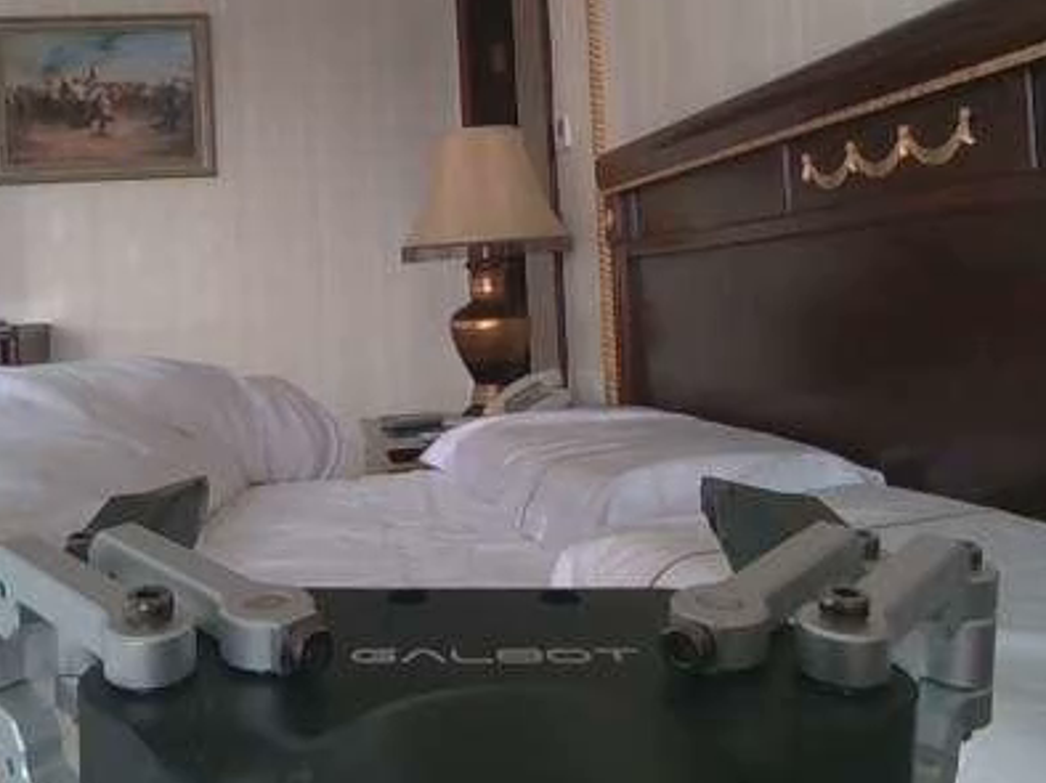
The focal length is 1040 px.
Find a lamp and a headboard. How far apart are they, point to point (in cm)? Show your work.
Lamp: at (487, 213), depth ≈ 251.6 cm
Headboard: at (959, 253), depth ≈ 113.2 cm
Difference across the image ≈ 42.5 cm
Depth difference = 251.6 - 113.2 = 138.4 cm
Total distance = √(difference across the image² + depth difference²) = √(42.5² + 138.4²) = 144.8 cm
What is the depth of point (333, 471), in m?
1.992
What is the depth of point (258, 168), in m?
3.844
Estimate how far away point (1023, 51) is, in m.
1.000
